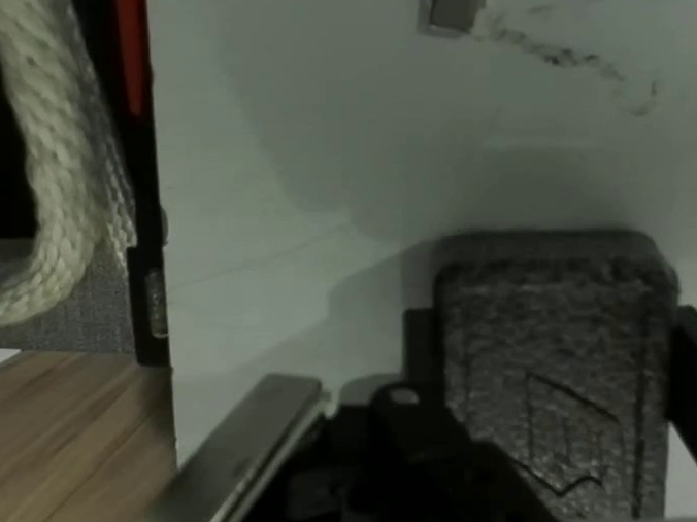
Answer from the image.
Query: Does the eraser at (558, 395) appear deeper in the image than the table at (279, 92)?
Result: nope
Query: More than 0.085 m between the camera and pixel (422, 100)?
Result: yep
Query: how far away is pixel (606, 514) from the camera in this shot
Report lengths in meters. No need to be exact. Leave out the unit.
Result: 0.16
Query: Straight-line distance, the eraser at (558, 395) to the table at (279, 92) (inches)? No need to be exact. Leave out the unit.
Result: 4
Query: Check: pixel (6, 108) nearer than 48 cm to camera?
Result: yep
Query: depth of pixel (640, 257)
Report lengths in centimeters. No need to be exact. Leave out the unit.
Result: 15
